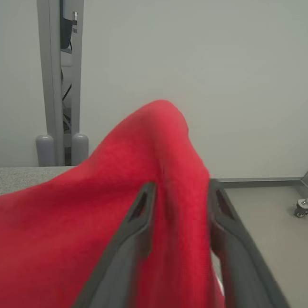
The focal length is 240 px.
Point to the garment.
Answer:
(87, 224)

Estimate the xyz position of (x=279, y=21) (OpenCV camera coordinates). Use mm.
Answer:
(290, -305, 527)

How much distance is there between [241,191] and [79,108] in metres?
0.719

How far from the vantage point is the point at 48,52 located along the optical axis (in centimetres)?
47.8

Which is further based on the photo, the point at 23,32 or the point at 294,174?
the point at 294,174

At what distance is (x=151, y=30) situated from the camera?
49.1 cm

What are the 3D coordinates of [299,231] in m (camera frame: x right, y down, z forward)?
(0.568, 0.303, 0.849)

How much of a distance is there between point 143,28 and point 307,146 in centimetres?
73.8

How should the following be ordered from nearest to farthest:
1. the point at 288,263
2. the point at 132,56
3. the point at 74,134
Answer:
the point at 132,56
the point at 74,134
the point at 288,263

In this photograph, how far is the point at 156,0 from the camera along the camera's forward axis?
45.9 cm

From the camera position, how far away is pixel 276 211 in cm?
90.5

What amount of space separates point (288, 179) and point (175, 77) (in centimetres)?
73.9

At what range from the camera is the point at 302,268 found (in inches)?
28.05

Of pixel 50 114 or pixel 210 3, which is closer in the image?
pixel 210 3

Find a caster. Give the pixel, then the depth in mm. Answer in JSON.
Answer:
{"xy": [300, 212], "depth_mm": 884}

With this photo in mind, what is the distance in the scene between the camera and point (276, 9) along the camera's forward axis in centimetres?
50.9

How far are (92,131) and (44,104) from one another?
12.1cm

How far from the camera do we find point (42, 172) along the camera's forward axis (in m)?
0.324

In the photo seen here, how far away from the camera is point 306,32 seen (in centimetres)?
55.5
